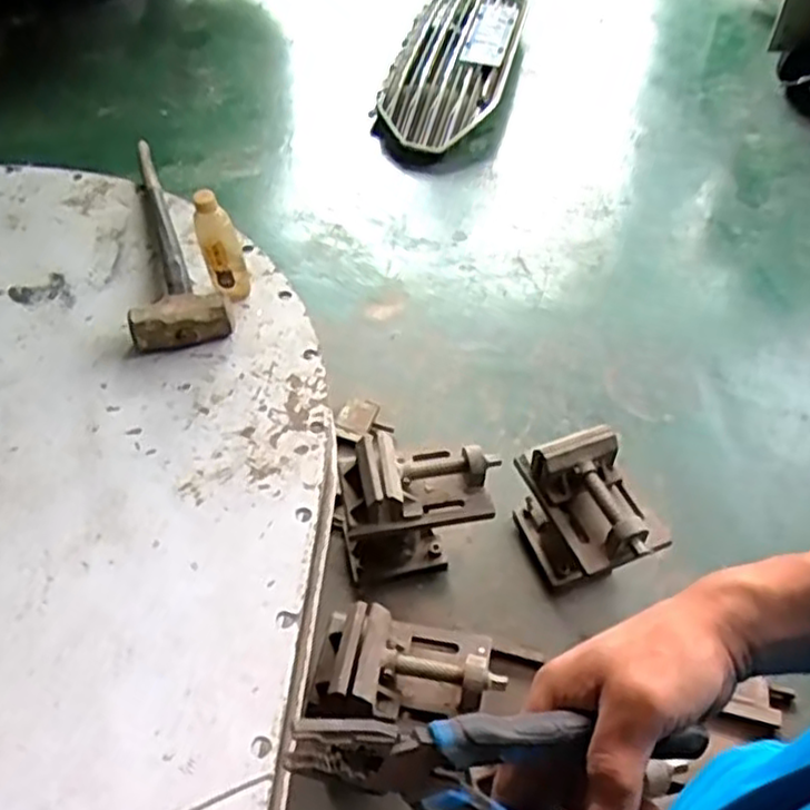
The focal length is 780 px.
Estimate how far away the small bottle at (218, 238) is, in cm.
121.7
